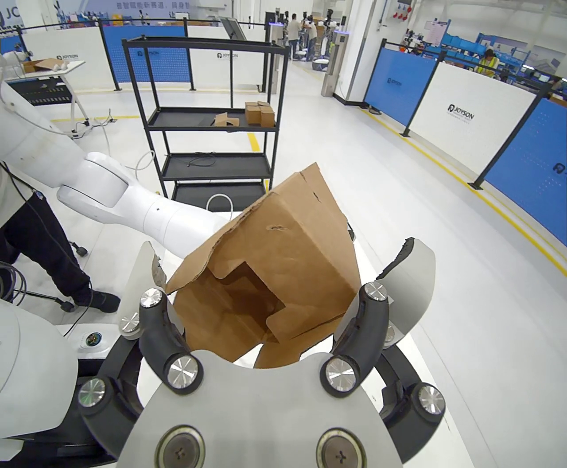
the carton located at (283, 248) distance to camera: 0.11 meters.
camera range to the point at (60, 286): 0.87 meters.
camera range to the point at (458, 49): 3.18 meters.
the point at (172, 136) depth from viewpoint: 2.31 meters.
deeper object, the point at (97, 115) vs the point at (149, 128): The point at (97, 115).
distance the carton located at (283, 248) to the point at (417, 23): 5.85 meters.
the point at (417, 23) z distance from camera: 3.56 meters.
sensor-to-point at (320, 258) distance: 0.11 meters.
